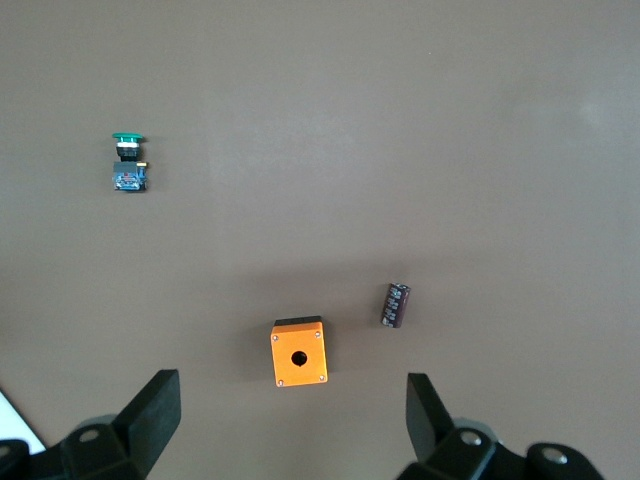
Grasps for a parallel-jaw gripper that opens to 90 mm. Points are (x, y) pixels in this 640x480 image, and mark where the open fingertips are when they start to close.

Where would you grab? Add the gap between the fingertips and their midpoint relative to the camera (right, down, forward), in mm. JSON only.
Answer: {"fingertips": [[107, 166], [162, 162]], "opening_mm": 78, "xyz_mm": [-268, -110, 550]}

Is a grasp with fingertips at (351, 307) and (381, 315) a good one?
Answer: No

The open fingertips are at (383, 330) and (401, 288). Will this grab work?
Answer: No

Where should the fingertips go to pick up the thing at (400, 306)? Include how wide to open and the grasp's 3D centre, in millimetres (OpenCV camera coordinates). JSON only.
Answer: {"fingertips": [[379, 299], [409, 306]], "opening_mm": 48, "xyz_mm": [109, 94, 588]}

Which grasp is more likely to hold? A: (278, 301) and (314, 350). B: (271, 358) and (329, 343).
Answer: B

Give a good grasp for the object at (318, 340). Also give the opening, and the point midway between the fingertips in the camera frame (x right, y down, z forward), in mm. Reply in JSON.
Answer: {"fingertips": [[269, 352], [330, 346]], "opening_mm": 90, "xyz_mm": [-33, 157, 565]}

